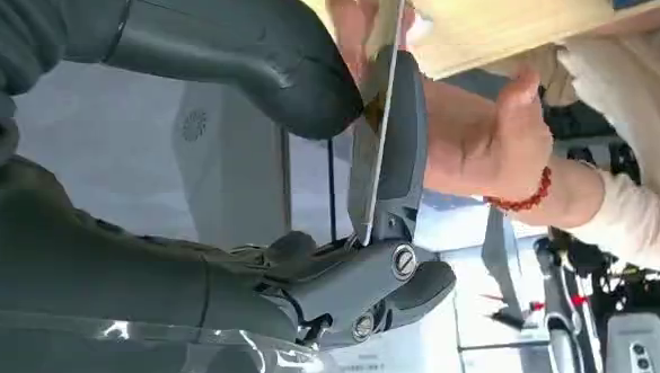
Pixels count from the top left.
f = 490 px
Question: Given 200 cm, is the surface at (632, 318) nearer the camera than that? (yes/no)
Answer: Yes.

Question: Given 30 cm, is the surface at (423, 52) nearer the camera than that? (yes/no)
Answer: No.

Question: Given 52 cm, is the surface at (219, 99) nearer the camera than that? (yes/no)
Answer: No.

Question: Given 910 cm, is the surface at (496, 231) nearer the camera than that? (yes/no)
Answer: Yes.

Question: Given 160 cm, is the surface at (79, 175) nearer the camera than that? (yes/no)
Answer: No.

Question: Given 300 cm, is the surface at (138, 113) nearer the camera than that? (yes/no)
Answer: Yes.

